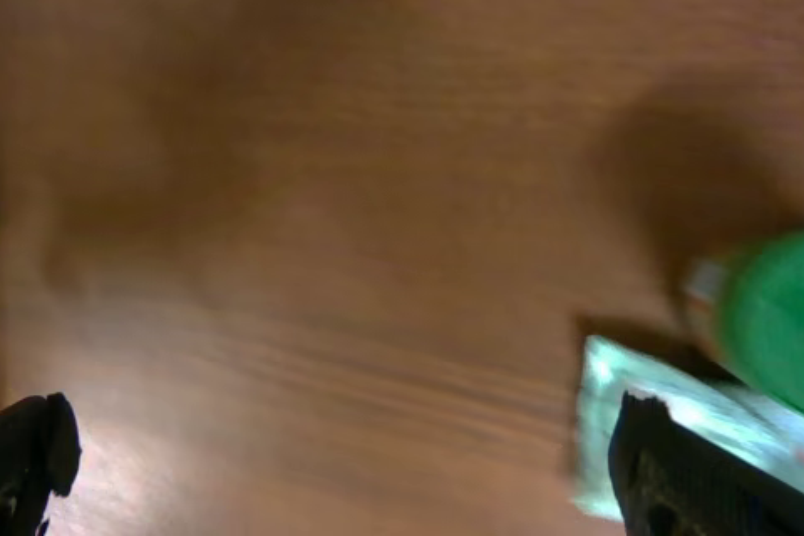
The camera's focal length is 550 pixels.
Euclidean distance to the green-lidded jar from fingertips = 7 inches.
